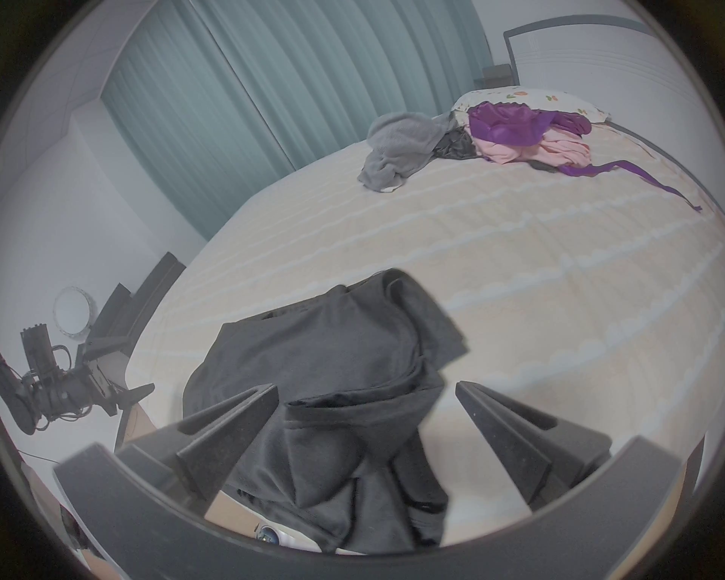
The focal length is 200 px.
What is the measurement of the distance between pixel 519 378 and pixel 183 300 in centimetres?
81.1

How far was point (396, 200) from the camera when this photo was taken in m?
0.317

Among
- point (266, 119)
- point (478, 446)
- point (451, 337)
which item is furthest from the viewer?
point (266, 119)

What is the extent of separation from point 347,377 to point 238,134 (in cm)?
198.1

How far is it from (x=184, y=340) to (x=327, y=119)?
1580mm

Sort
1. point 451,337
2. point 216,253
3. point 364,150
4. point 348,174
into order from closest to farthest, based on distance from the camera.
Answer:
point 451,337
point 348,174
point 216,253
point 364,150

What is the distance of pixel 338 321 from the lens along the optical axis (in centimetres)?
18.5

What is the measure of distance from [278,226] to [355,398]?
49.2cm

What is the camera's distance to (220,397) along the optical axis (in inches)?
7.03

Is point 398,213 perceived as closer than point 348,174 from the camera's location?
Yes

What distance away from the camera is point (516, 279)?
0.148 meters

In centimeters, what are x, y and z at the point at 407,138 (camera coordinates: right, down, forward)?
(9.6, -32.2, 34.3)

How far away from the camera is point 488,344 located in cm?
12.9

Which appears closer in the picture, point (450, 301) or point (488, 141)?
point (450, 301)

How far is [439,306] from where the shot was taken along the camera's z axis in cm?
16.7

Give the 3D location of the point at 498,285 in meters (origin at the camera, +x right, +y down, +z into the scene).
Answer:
(0.122, -0.005, 0.153)

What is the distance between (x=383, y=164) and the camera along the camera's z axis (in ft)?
1.078

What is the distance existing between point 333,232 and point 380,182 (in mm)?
134

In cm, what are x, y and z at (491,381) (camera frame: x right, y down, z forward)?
(9.0, 6.3, 11.3)

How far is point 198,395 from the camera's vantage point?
19.9 centimetres

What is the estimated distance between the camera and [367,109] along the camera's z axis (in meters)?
1.066

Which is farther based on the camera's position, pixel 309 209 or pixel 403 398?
pixel 309 209

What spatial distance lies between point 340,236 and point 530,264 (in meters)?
0.261
